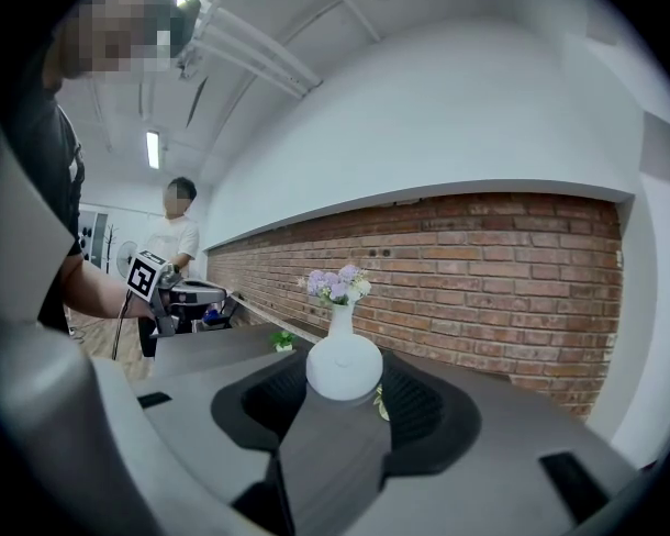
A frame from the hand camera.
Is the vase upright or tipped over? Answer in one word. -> Upright
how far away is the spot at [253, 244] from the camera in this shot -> 168.2cm
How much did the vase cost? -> I can't tell the vase's price from a photo.
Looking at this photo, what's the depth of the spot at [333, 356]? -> 9.4cm
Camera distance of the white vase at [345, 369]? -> 9.0cm
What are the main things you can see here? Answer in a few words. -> Flowers, white vase, small green plant, table, brick wall, two people
